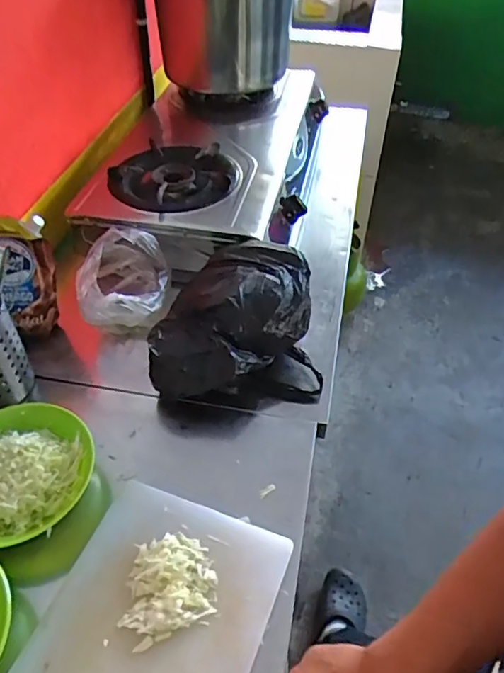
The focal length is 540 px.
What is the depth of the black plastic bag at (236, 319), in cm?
75.5
